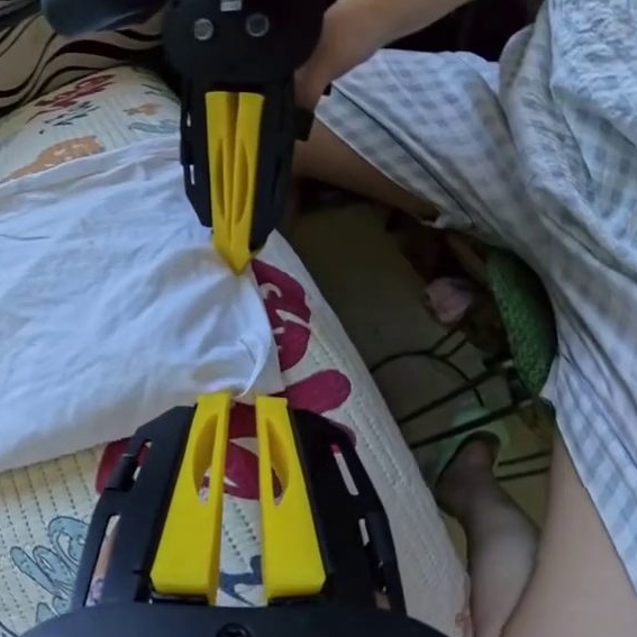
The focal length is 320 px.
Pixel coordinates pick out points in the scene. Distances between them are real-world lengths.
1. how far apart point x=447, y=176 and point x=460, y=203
1.3 inches.
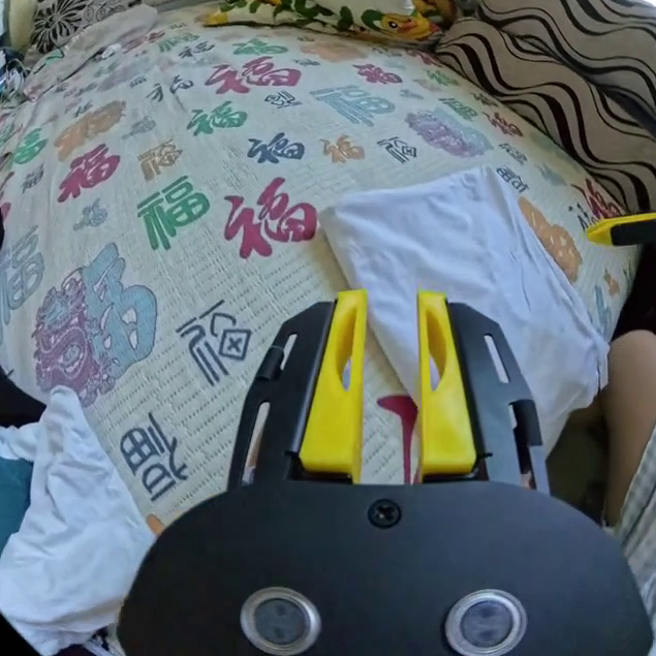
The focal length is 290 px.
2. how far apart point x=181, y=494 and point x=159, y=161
15.3 inches.
